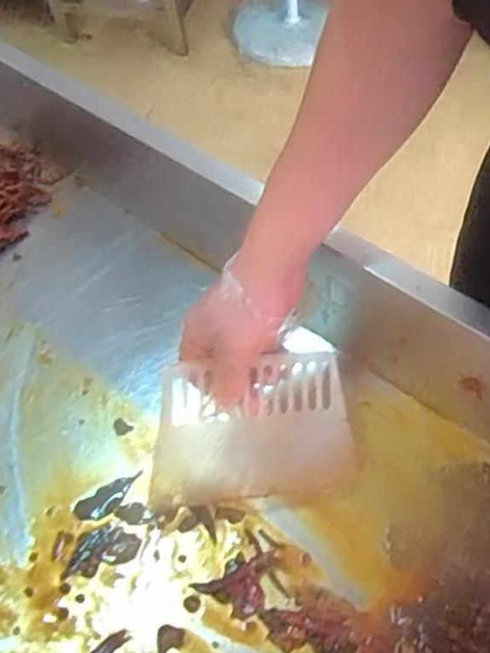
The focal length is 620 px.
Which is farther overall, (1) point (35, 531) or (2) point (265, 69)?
(2) point (265, 69)

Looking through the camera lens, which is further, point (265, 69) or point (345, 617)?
point (265, 69)

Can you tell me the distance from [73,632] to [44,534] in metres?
0.08

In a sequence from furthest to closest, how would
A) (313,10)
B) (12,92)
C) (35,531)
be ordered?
1. (313,10)
2. (12,92)
3. (35,531)

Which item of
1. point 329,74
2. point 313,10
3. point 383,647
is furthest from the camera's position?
point 313,10

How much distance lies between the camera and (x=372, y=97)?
388 mm

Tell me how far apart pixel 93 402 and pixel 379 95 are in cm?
38.5

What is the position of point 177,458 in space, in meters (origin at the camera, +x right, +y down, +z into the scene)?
(-0.048, 0.097, 0.512)

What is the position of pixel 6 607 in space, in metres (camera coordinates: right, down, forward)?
(-0.170, 0.201, 0.530)

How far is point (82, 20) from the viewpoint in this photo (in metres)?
1.69

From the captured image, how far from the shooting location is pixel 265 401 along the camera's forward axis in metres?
0.51

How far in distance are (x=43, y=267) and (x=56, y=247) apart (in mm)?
27

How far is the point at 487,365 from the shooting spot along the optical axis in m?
0.53

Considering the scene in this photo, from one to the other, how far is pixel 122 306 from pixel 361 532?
316mm

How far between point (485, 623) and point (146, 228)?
0.48 meters

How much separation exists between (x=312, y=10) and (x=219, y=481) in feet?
5.10

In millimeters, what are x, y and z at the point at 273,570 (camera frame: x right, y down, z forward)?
(26, 183, 518)

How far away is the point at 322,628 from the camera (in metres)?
0.49

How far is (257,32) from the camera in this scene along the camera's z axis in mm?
1709

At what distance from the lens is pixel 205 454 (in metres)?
0.51

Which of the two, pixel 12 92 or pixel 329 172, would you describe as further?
pixel 12 92

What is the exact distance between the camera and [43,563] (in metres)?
0.54

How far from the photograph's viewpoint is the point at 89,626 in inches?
20.19
